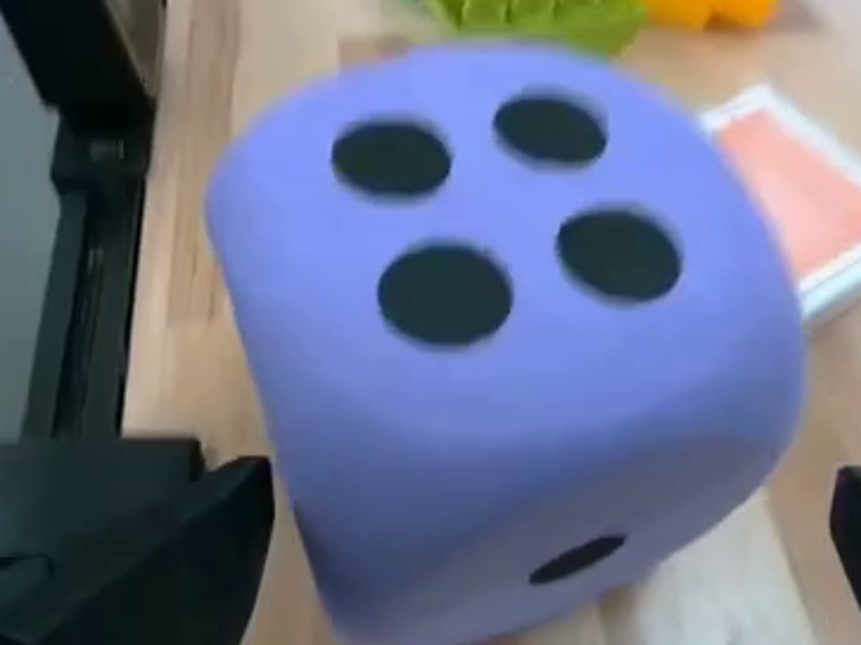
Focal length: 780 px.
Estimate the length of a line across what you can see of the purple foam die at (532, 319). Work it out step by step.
Real size ~ 6.7 cm
Edges: (261, 401), (779, 246)
Size in the image = sqrt((779 - 261)**2 + (401 - 246)**2) = 541 px
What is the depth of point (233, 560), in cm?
9.4
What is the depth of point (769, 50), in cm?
27.0
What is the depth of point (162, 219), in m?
0.203
